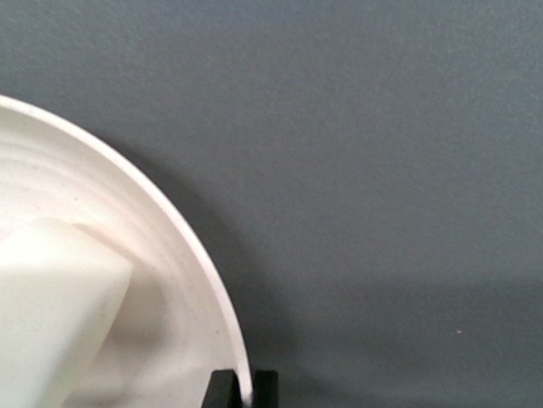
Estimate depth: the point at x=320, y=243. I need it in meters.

0.16 m

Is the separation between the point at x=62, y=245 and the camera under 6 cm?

no

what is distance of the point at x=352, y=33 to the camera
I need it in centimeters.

16 cm

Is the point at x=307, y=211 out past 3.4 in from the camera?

yes

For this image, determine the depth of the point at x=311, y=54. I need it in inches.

6 in

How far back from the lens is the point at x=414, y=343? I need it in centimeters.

16 cm

